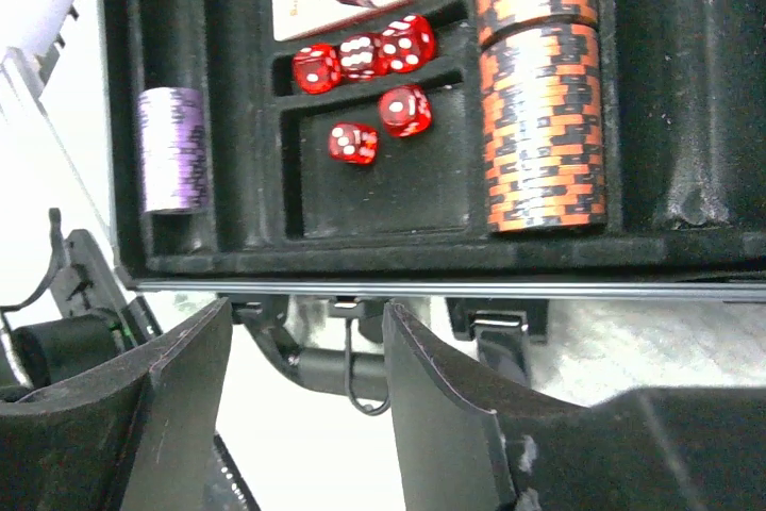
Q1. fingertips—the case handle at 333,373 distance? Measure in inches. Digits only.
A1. 3.7

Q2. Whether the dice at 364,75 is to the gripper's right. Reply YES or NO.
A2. YES

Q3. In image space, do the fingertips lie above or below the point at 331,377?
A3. above

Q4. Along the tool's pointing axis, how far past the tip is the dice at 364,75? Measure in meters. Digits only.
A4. 0.122

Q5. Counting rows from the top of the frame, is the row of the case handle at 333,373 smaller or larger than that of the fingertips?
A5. larger

